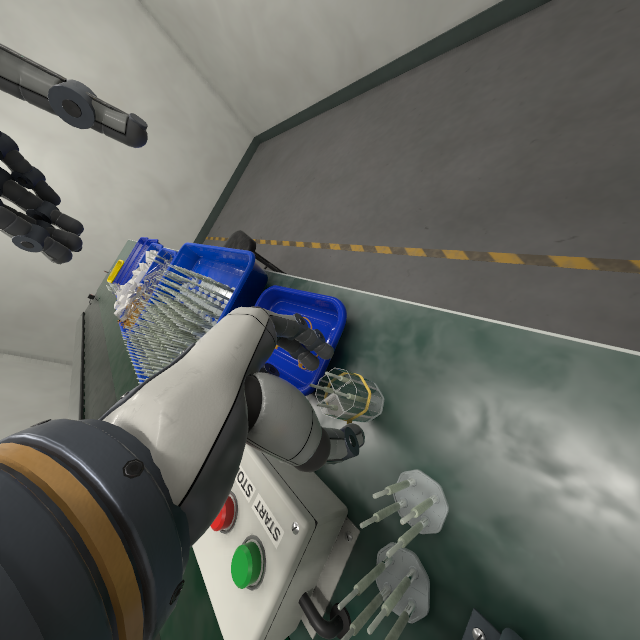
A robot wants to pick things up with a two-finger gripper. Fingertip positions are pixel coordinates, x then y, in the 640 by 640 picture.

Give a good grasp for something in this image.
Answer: [[378, 469], [428, 562]]

